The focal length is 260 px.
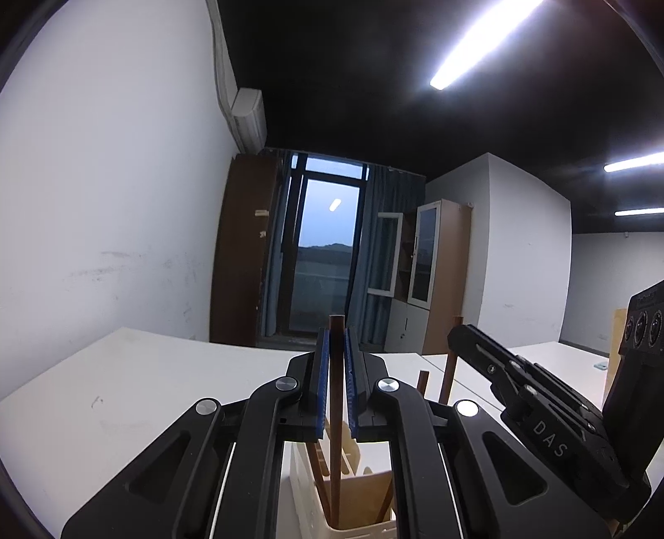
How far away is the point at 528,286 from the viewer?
2158 mm

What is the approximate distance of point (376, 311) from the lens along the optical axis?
3.316 m

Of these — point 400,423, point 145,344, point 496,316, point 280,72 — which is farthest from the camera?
point 496,316

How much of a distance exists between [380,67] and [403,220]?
1907 millimetres

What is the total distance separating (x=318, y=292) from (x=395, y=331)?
3.805ft

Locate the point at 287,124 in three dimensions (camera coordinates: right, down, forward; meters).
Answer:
(-0.515, -1.675, 2.585)

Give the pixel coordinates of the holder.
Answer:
(357, 528)

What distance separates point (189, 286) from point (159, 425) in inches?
55.08

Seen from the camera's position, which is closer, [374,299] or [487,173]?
[487,173]

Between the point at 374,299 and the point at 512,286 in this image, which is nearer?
the point at 512,286

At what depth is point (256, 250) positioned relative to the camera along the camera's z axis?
84.77 inches

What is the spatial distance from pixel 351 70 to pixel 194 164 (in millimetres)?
1440

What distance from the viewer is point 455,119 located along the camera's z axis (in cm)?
197.5

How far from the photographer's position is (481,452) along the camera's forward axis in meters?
0.044

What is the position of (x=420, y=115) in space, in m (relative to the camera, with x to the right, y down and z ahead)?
(0.869, -1.528, 2.091)

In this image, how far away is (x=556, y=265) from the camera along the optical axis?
2214mm

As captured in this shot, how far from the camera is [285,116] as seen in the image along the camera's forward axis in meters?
2.423

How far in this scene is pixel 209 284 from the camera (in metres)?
2.020
